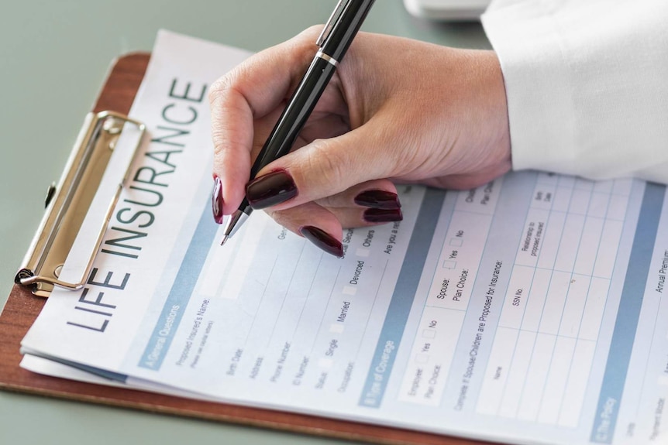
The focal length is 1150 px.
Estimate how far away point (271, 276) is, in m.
0.56
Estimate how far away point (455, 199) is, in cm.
59.8
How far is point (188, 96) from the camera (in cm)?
64.9
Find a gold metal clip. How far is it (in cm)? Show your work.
Position in the image: (74, 204)
Edge pixels: (36, 294), (113, 111)
Size in pixels = √((113 - 36)² + (294 - 111)²) = 199 px
True size ≈ 10.3 cm
Depth = focal length · true size / size in pixels = 1150 · 10.3 / 199 = 59.5 cm
